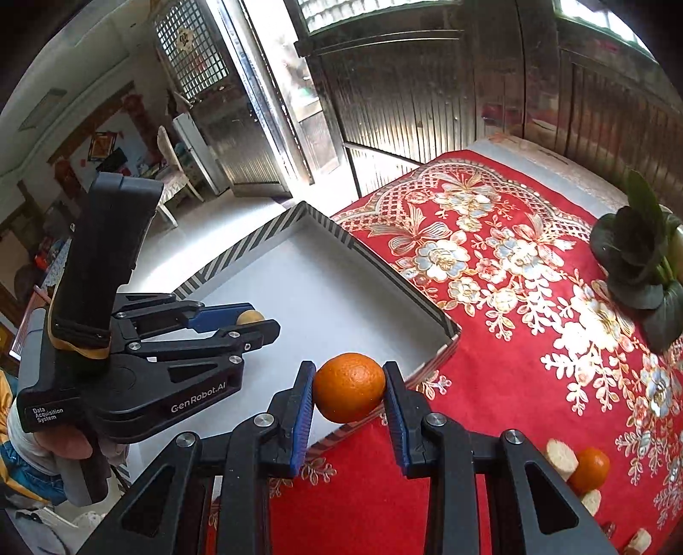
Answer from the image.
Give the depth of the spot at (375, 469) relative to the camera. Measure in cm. 15.2cm.
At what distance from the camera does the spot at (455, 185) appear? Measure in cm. The camera is 29.4cm from the spot at (455, 185).
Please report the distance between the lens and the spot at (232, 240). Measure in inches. I'd say 69.9in.
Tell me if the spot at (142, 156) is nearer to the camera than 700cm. Yep.
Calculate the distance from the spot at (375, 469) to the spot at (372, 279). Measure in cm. About 15.5cm.
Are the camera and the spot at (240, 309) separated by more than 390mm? Nope.
